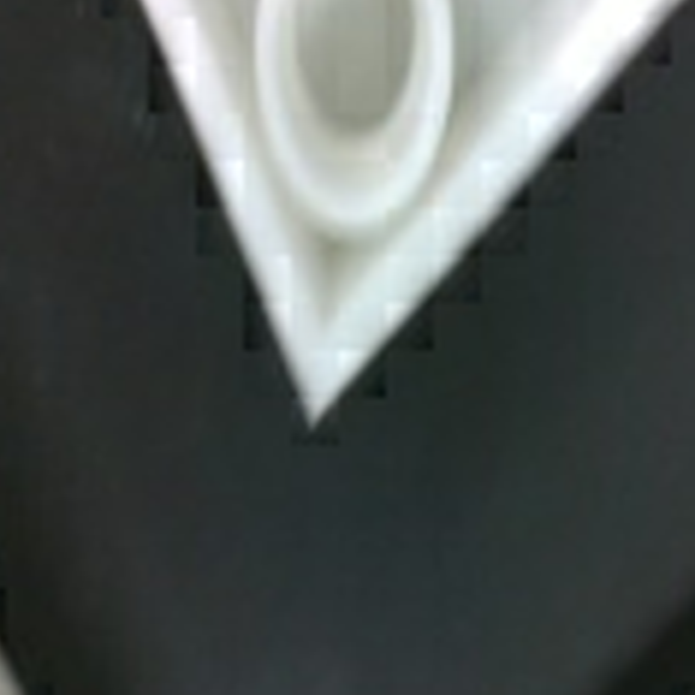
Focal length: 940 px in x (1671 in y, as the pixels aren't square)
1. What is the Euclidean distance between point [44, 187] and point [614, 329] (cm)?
10.5cm
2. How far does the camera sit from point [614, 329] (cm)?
17.3cm
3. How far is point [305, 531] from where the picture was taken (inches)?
7.2in
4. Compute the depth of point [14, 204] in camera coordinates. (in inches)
6.7in
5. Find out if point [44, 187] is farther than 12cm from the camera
yes
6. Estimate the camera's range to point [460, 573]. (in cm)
18.3cm
